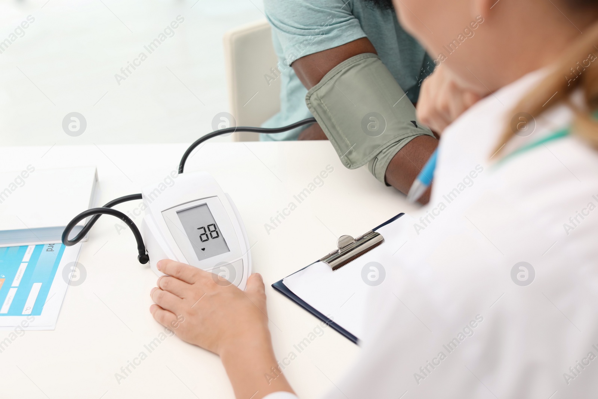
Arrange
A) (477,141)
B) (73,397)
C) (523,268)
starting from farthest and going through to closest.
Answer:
(73,397) > (477,141) > (523,268)

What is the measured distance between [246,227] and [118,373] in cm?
30

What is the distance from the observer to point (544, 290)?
0.30 meters

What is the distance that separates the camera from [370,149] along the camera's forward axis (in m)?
0.87

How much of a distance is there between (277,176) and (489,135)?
1.86 feet

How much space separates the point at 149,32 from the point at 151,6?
1.43ft

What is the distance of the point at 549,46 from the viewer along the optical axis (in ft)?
1.03

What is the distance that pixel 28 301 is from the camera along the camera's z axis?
63cm

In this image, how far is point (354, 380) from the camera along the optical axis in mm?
353

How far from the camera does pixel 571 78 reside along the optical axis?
0.91ft

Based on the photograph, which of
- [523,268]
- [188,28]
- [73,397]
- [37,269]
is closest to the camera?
[523,268]

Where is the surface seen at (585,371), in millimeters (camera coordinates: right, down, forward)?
(205, 122, 333)

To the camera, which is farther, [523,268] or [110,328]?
[110,328]

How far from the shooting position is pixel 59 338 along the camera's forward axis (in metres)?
0.59

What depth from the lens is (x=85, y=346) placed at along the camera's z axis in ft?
1.90

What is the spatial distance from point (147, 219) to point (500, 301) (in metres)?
0.52

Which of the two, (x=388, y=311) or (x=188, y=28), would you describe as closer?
(x=388, y=311)

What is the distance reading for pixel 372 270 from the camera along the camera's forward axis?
0.66 metres

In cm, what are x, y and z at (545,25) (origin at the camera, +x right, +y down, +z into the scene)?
(16, -11, 30)

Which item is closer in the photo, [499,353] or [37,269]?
[499,353]

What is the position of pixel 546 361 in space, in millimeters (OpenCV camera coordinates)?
(169, 111, 319)

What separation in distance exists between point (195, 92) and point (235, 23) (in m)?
0.96

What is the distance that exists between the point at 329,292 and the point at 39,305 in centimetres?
39
